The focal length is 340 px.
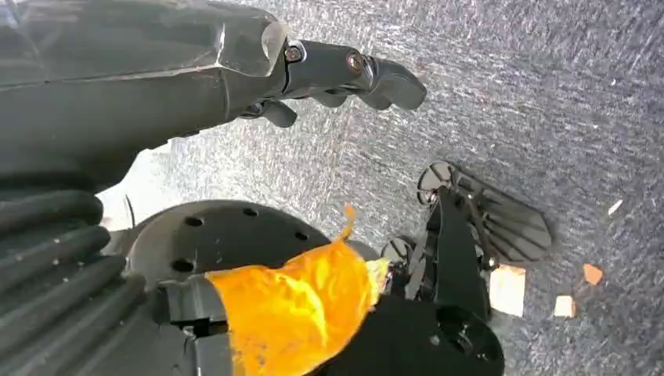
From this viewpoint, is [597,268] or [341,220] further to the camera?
[341,220]

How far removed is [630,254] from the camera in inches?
15.79

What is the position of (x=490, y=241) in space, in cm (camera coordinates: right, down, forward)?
(22.7, 7.7, 49.6)

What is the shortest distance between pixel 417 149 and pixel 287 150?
325 mm

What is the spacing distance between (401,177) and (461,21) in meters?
0.259

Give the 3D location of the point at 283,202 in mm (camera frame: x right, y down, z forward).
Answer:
(-128, 30, 804)

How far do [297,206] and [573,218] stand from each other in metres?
0.526

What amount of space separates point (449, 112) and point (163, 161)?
103.5cm

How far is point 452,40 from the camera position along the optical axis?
49.9 centimetres

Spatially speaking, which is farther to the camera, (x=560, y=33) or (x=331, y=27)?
(x=331, y=27)

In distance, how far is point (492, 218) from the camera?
489 millimetres

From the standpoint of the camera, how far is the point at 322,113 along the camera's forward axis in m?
0.689

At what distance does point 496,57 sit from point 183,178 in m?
0.978

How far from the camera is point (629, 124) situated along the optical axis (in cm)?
38.1

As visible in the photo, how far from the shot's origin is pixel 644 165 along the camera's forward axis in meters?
0.378

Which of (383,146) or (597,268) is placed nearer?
(597,268)

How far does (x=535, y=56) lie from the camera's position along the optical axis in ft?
1.415

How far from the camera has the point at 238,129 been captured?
88.2 cm

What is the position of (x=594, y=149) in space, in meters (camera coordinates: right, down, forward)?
(0.316, -0.050, 0.407)

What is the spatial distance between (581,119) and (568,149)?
38mm

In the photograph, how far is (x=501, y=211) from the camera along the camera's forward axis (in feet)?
1.574
